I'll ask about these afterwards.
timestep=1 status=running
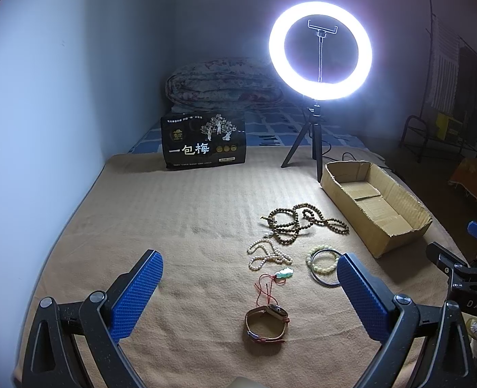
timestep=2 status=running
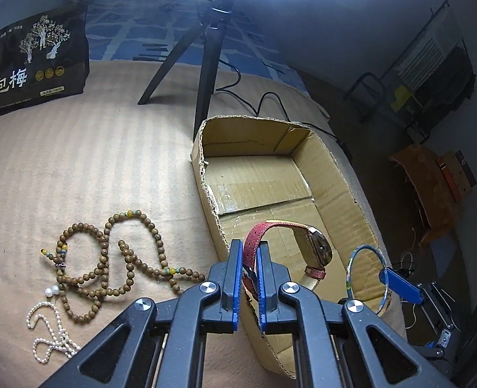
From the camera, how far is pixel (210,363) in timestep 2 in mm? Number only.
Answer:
146
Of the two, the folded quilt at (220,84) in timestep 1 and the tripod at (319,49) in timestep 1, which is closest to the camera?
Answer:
tripod
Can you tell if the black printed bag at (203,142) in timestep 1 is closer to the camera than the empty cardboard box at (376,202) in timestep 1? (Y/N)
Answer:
N
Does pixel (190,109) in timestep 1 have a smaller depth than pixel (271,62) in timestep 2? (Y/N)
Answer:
N
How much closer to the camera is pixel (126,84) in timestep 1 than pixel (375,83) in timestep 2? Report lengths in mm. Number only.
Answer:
674
